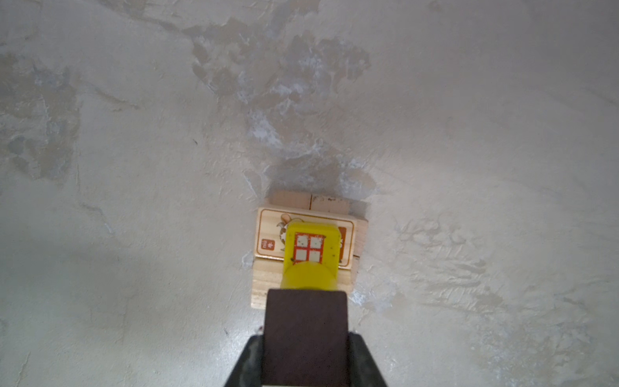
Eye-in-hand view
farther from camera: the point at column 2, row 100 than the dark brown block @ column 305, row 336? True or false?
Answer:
True
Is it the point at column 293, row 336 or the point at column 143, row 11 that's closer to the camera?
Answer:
The point at column 293, row 336
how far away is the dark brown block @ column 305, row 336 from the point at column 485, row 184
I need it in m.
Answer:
About 0.179m
